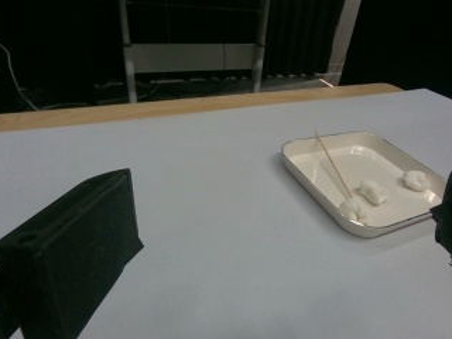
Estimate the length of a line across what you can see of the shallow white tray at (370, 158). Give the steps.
Physical size: about 15.5 cm
Edges: (298, 140), (419, 221)
Size in the image = sqrt((419 - 298)^2 + (221 - 140)^2) = 146 px
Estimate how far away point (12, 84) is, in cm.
144.9
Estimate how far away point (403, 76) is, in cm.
111.5
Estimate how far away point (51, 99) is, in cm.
155.5
